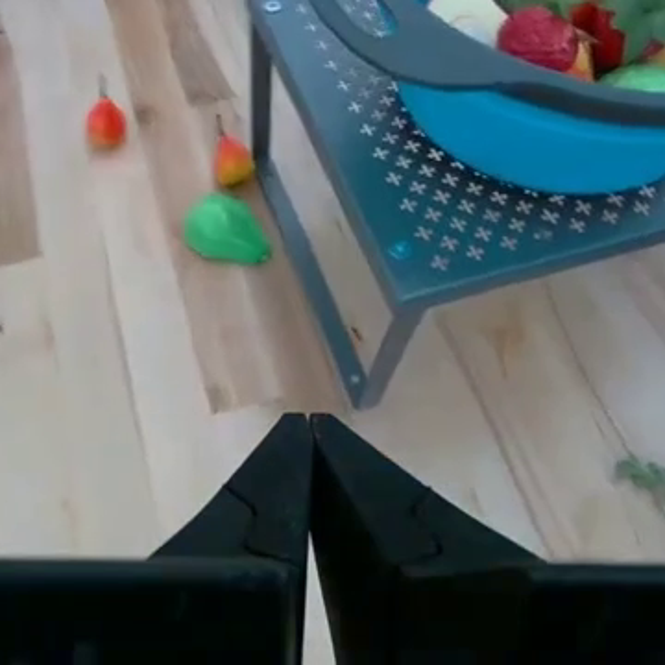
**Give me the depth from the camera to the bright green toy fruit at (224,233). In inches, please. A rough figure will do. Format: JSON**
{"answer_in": 16}

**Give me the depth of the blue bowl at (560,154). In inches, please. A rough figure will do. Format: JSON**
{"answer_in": 9}

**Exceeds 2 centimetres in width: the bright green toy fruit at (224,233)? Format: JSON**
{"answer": true}

